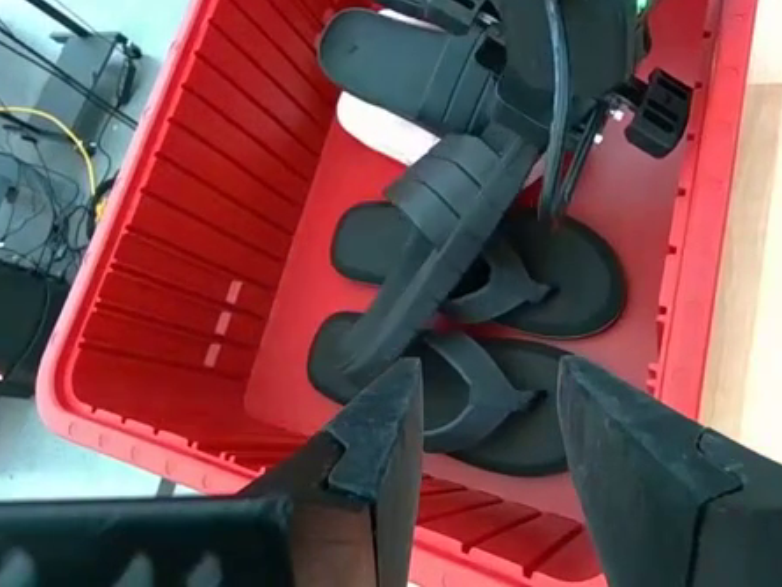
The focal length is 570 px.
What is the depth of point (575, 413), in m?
0.095
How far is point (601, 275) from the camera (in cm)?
47.1
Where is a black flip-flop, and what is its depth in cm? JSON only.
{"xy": [491, 376], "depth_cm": 44.5}
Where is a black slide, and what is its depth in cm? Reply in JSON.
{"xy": [405, 65], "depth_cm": 50.2}
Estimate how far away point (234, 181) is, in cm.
54.0
